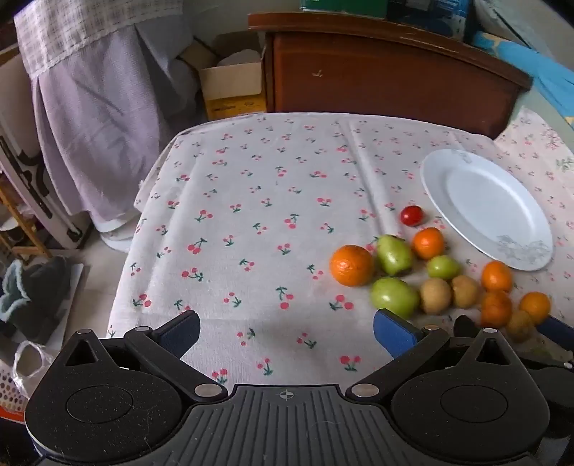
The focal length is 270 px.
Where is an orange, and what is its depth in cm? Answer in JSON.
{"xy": [351, 266], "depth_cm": 18.3}
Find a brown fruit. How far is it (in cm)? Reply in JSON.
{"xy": [465, 288], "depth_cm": 17.2}
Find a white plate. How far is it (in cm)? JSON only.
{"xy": [481, 199], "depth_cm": 26.2}
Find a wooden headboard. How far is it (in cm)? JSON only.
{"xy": [325, 62], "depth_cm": 31.3}
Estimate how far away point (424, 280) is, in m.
0.199
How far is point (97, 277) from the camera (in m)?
0.579
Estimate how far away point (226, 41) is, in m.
0.578
